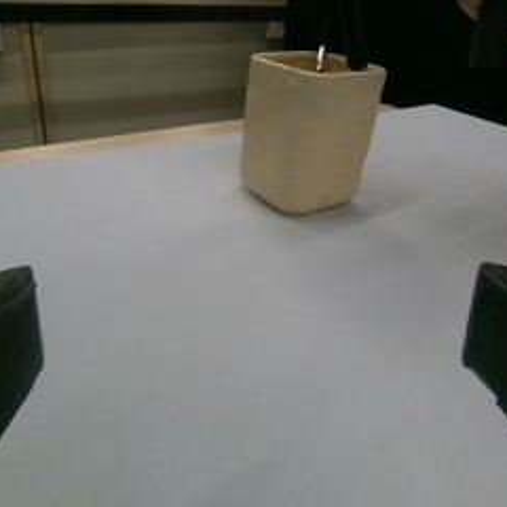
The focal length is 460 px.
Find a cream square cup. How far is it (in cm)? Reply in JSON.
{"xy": [311, 110], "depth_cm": 31.1}
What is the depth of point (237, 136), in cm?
51.7
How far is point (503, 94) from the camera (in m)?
0.94
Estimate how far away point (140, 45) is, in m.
1.54
